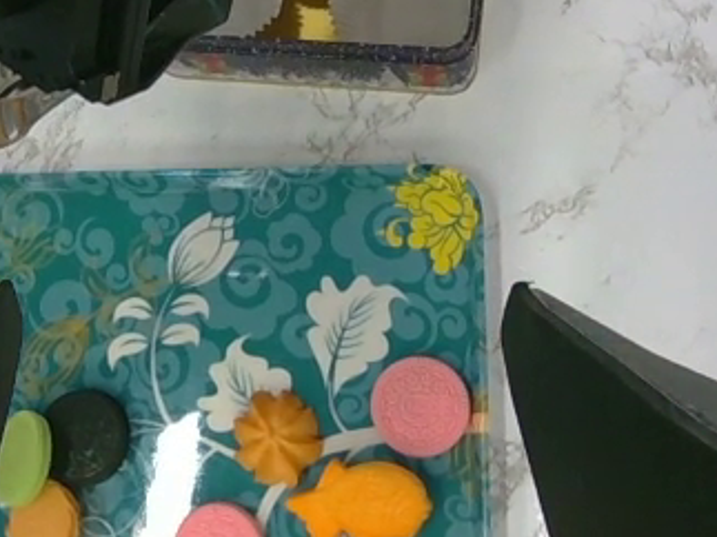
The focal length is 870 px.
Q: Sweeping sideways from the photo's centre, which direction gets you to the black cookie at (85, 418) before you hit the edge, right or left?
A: left
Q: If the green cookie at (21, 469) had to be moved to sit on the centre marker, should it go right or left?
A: right
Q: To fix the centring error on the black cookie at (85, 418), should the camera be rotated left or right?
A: left
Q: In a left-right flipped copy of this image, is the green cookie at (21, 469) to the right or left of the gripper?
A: right
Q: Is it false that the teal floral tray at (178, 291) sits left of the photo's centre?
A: no
